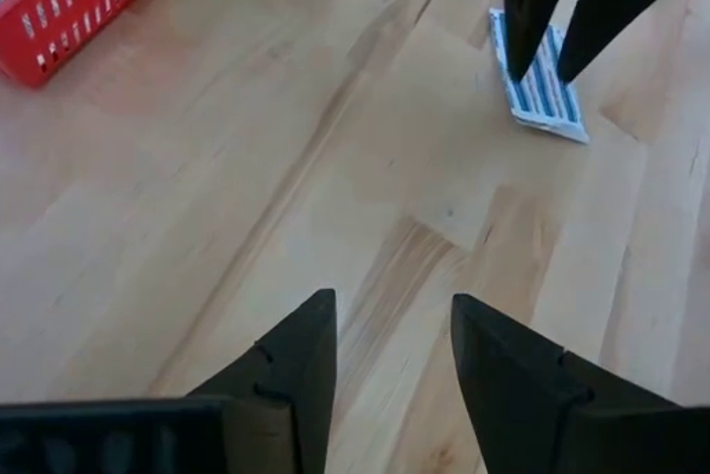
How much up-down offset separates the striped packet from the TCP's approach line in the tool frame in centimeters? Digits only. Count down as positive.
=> -3.9
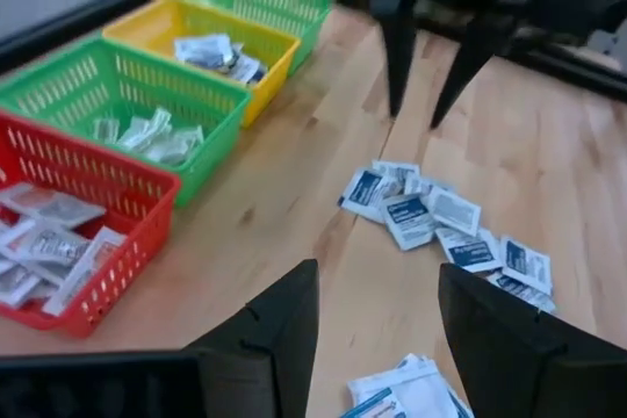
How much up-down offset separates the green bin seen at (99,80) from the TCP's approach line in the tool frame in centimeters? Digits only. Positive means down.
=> -5.3
